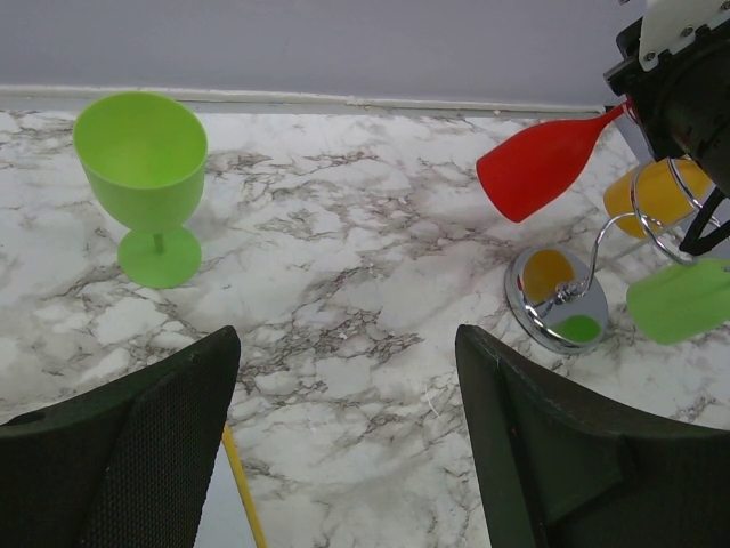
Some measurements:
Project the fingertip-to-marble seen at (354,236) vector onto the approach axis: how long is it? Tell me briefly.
Roughly 0.293 m ahead of the tips.
